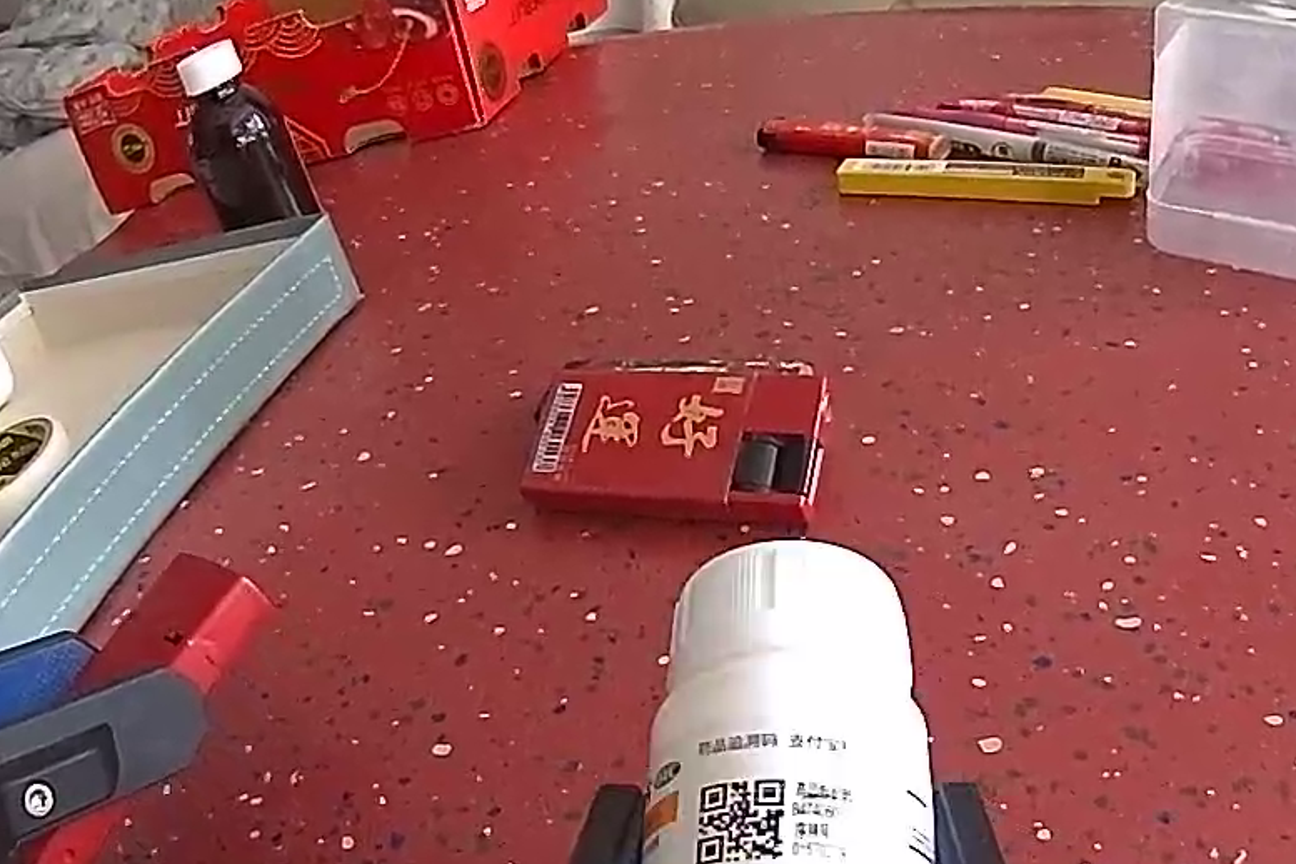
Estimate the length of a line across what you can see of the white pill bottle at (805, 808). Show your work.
Physical span ≈ 3.0 cm
Edge pixels: (646, 808), (936, 808)
Apparent span = 936 - 646 = 290 px
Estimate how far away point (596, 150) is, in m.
0.422
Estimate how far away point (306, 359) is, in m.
0.317
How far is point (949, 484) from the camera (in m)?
0.222
